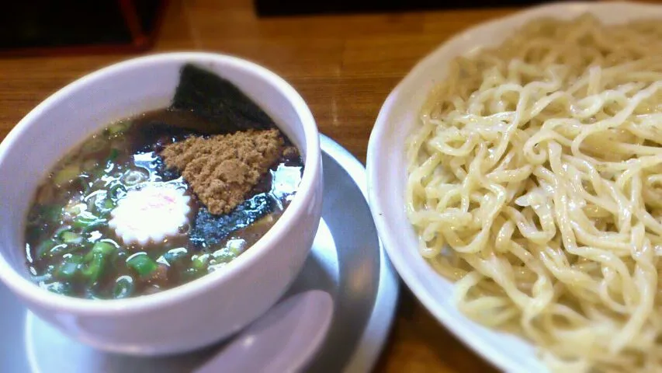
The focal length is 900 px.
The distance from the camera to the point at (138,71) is 16.8 in.
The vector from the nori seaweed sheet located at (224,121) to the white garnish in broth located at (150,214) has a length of 2.6 in.
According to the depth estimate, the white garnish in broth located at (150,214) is 15.3 in from the camera.
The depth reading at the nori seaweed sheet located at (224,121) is 17.0 in.
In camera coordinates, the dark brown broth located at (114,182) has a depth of 16.0 in.
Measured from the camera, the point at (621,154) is 17.6 in away.
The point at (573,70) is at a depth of 19.7 in.
